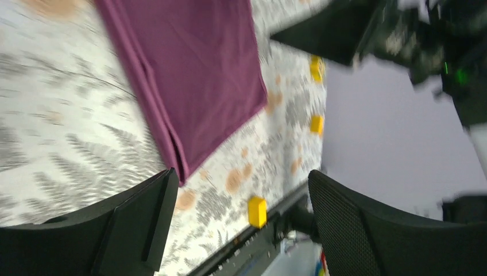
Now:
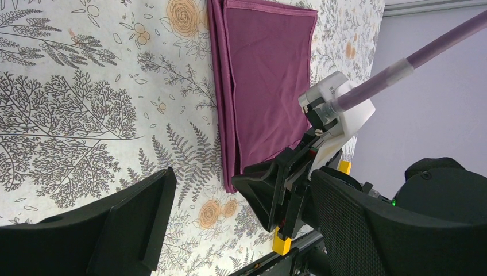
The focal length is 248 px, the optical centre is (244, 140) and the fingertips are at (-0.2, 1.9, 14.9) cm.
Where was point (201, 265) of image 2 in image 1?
[167, 263]
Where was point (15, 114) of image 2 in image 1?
out of view
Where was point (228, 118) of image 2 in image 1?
[151, 108]
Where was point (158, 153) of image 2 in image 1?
[67, 170]
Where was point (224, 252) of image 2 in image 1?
[191, 243]
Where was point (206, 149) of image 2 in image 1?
[135, 148]
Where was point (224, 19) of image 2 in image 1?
out of view
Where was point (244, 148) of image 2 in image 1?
[186, 134]
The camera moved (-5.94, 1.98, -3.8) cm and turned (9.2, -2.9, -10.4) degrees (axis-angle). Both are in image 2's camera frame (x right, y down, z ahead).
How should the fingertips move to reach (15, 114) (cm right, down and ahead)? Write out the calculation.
Match in image 1: out of view, so can't triangulate
Depth: about 16.3 cm
Right of the camera: about -15.3 cm
Down from the camera: about -1.8 cm
Offset = (right, down, depth) - fingertips = (-15.3, -1.8, 16.3) - (-0.2, 1.9, 14.9) = (-15.1, -3.7, 1.4) cm
Between the fingers? no
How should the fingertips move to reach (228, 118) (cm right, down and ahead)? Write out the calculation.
Match in image 1: (151, 108)
Lens distortion: small
Corrected for the turn = (151, 108) rotated by (-9.2, 2.9, 10.4) degrees = (170, 133)
Disparity in x = 170 - 228 = -58 px
Pixels from centre = 170 - 244 = -74 px
Depth = (focal length * move right - pixels from centre * move ahead) / disparity = (248 * (-5.94) - (-74) * (-3.8)) / (-58) = (-1473.12 - 281.2) / (-58) = -1754.32 / (-58) = 30.2 cm
Right of the camera = (x - centre x) * depth / focal length = (228 - 244) * 30.2 / 248 = -1.9 cm
Down from the camera = (y - centre y) * depth / focal length = (118 - 140) * 30.2 / 248 = -2.7 cm
Offset = (right, down, depth) - fingertips = (-1.9, -2.7, 30.2) - (-0.2, 1.9, 14.9) = (-1.7, -4.6, 15.3) cm
Between the fingers? no
